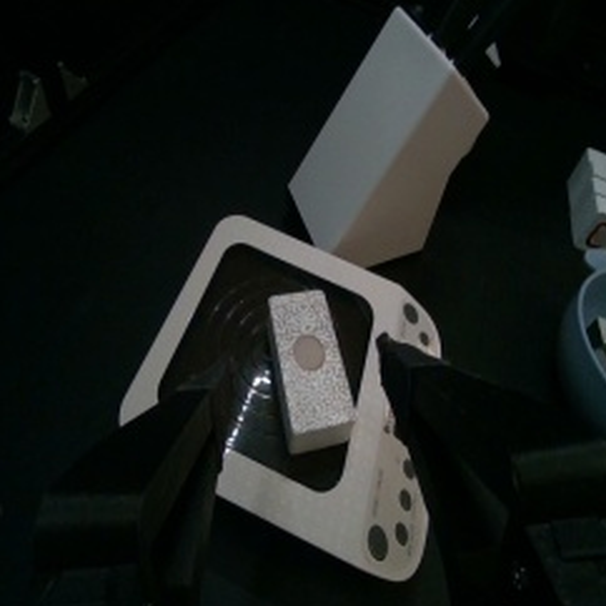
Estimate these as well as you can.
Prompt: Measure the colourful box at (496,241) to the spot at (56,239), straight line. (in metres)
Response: I can't find the colourful box in this picture.

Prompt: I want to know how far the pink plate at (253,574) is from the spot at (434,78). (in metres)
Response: This image doesn't seem to have a pink plate in it.

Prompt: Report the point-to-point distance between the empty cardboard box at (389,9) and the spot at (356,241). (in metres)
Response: I'd need a view that shows the empty cardboard box, and this one doesn't.

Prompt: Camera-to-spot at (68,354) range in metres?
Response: 0.292 metres

